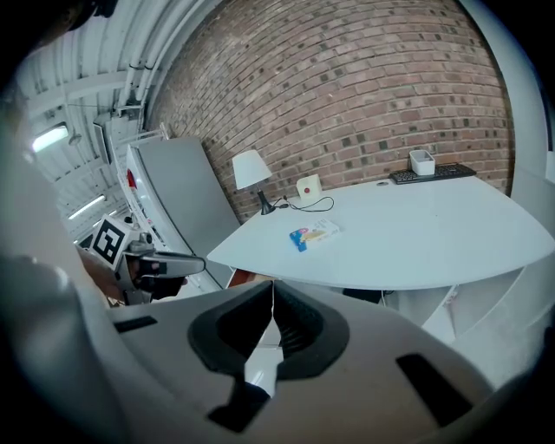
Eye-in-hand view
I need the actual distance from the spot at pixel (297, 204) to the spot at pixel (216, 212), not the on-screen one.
68.0 centimeters

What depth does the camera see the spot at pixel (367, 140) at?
51.8 centimeters

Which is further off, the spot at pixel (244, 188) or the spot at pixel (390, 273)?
the spot at pixel (244, 188)

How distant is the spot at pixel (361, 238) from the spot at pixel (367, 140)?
54.8 centimeters

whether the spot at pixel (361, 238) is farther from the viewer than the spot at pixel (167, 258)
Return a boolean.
true

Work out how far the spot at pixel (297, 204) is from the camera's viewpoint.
71.6 centimeters

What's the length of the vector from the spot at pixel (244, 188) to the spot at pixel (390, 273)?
103.9 centimeters

